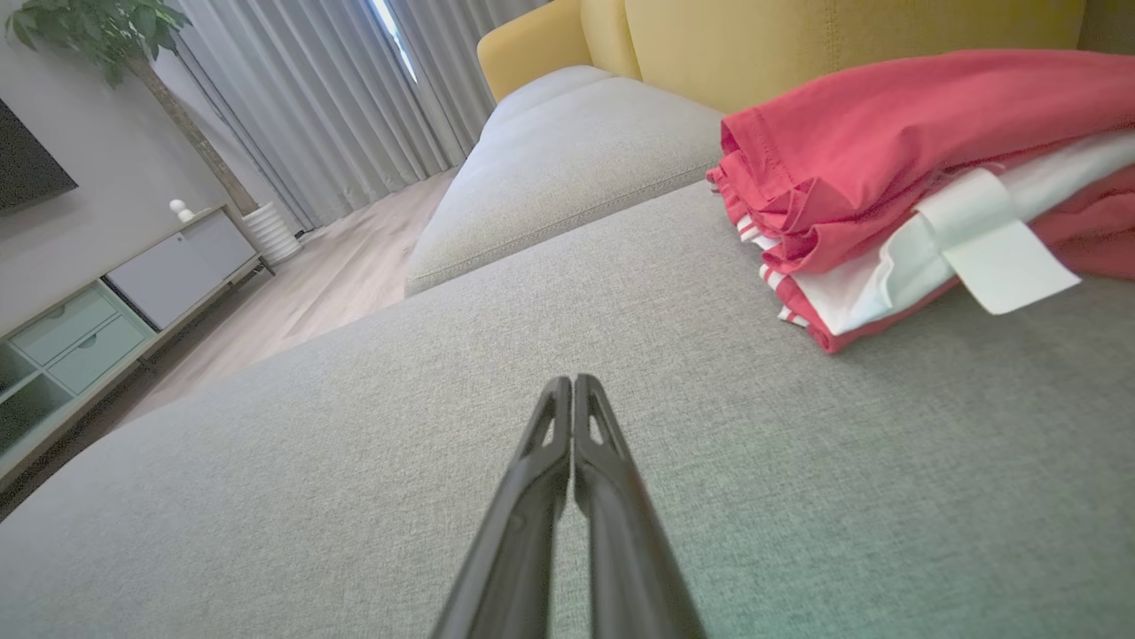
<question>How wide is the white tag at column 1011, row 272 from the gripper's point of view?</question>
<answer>About 2.8 centimetres.</answer>
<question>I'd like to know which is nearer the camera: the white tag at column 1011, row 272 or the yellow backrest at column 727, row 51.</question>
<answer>The white tag.</answer>
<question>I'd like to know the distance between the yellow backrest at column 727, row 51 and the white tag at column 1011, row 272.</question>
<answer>About 66.2 centimetres.</answer>
